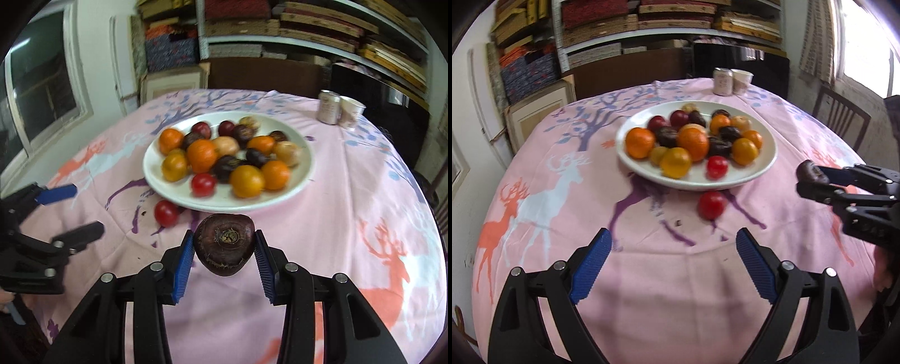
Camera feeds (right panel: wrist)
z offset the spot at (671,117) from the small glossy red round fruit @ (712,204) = 11.7 cm.
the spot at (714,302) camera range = 12.1 cm.
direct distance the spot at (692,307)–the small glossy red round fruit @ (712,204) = 10.2 cm.
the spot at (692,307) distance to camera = 12.0 cm.
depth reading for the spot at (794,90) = 119.5 cm.
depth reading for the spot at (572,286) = 5.8 cm.
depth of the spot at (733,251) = 15.7 cm.
